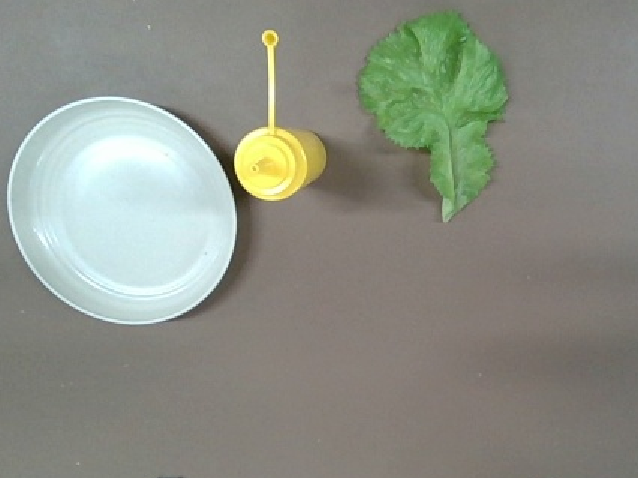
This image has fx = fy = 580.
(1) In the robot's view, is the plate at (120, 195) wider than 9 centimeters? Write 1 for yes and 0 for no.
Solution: 1
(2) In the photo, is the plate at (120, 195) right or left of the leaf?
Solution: left
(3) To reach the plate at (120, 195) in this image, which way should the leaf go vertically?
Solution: down
